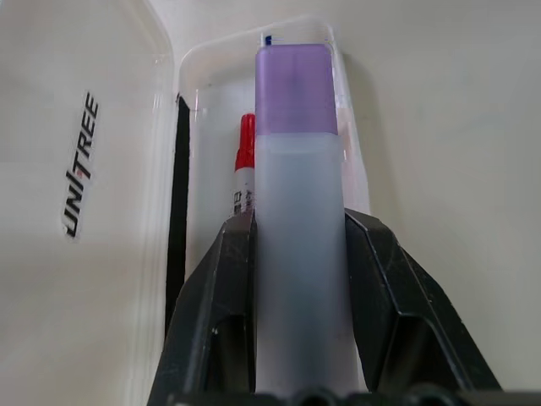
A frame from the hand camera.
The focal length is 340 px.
Q1. Give me the range from the camera to pixel (179, 73). (Unit: millimeters) Just the number.
A1. 206

Q2. i need the depth for pixel (327, 289)
(Unit: millimeters) Just the number.
A2. 82

Q3. Need depth of pixel (363, 41) from the camera. (Unit: millimeters) Just the number.
A3. 179

Q4. Of pixel (300, 45) and pixel (234, 244), which sits deeper in the scene?
A4. pixel (300, 45)

Q5. How far back from the lens is pixel (243, 282), in millimeters? Just the number.
A5. 67

Q6. What's the depth to pixel (275, 331), in millimeters? Just the number.
A6. 82

